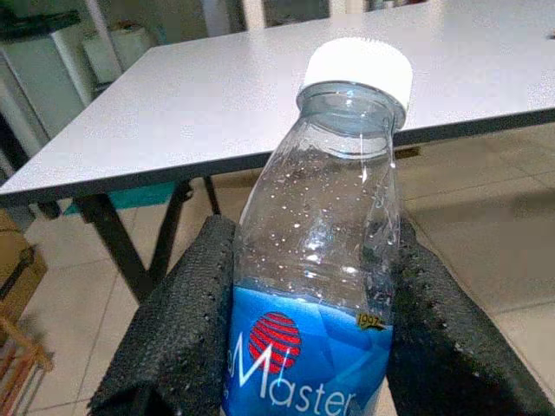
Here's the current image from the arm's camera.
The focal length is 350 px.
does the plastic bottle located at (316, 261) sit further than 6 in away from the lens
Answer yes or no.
No.
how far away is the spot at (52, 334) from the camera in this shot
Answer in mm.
1007 mm.
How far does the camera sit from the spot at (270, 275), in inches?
2.7 in.
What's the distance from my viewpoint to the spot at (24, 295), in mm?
1106 mm.
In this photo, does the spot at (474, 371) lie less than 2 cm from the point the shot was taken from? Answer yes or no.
No.
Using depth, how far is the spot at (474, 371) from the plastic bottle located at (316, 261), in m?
0.031 m.
